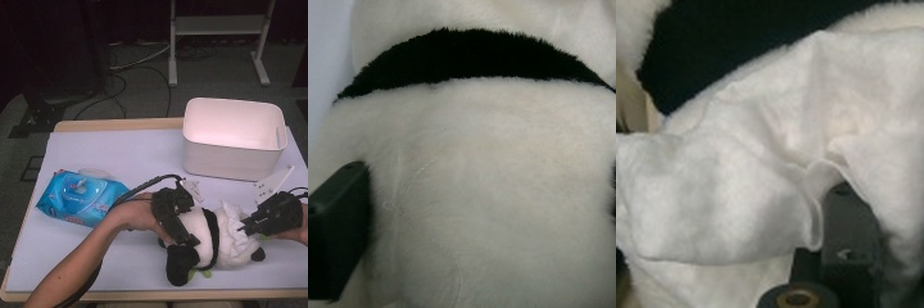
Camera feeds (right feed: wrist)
direct distance the crumpled white wipe at pixel (756, 169)–the spot at pixel (710, 138) (millimeters): 11
the spot at pixel (733, 171) camera depth (millimeters): 94
nearest pick (the spot at pixel (670, 152), the spot at pixel (677, 50)): spot at pixel (670, 152)
z offset the crumpled white wipe at pixel (756, 169) from the spot at pixel (796, 294) (millimeters): 23
camera depth of the spot at pixel (710, 138) (millimeters): 98
